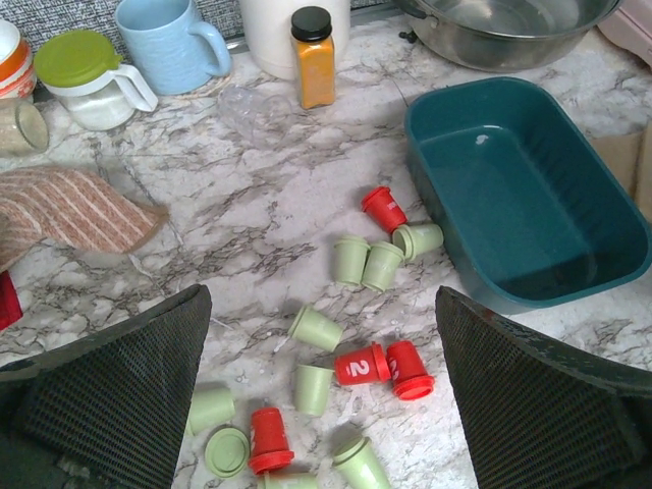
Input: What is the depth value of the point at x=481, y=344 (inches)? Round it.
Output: 4 inches
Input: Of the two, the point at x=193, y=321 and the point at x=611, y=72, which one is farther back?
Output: the point at x=611, y=72
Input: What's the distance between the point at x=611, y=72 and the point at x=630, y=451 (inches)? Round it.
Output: 24 inches
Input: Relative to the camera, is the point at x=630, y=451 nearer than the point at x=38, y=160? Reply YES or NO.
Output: YES
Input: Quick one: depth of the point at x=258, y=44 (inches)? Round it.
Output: 19 inches
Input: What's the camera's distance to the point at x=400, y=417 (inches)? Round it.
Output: 13 inches
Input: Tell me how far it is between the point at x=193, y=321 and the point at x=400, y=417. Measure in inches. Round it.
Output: 10 inches
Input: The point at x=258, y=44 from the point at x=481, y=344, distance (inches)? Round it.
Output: 19 inches
